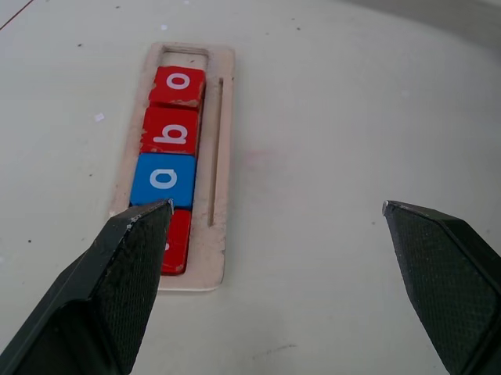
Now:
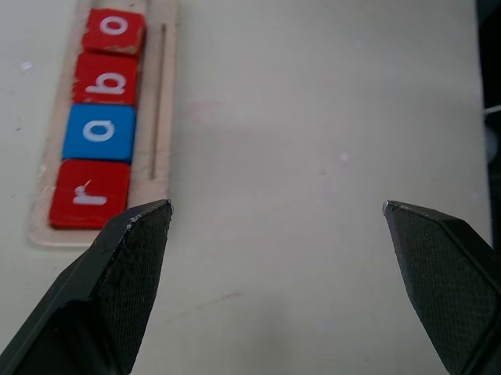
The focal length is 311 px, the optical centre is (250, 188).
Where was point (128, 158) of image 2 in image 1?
[190, 206]
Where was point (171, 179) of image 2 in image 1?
[228, 226]
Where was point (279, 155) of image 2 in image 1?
[332, 203]
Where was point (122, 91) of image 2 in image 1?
[184, 141]
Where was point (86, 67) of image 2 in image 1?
[153, 119]
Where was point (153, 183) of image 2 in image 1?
[211, 231]
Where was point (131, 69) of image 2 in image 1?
[192, 121]
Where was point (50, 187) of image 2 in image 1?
hidden
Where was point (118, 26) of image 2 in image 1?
[182, 81]
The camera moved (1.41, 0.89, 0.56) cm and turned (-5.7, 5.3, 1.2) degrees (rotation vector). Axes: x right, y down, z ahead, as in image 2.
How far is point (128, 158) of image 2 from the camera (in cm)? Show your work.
In image 1: (190, 206)
Lens distortion: small
Corrected for the turn = (190, 206) rotated by (5.7, -5.3, -1.2) degrees = (160, 177)
Parallax in x = 160 - 128 = 32 px
Pixels from centre = 160 - 250 = -90 px
Depth = (focal length * move right - pixels from centre * move ahead) / parallax = (311 * 1.41 - (-90) * 0.56) / 32 = (438.51 - (-50.4)) / 32 = 488.91 / 32 = 15.3 cm
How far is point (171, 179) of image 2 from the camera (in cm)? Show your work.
In image 1: (228, 226)
Lens distortion: small
Corrected for the turn = (228, 226) rotated by (5.7, -5.3, -1.2) degrees = (200, 196)
Parallax in x = 200 - 171 = 29 px
Pixels from centre = 200 - 250 = -50 px
Depth = (focal length * move right - pixels from centre * move ahead) / parallax = (311 * 1.41 - (-50) * 0.56) / 29 = (438.51 - (-28)) / 29 = 466.51 / 29 = 16.1 cm
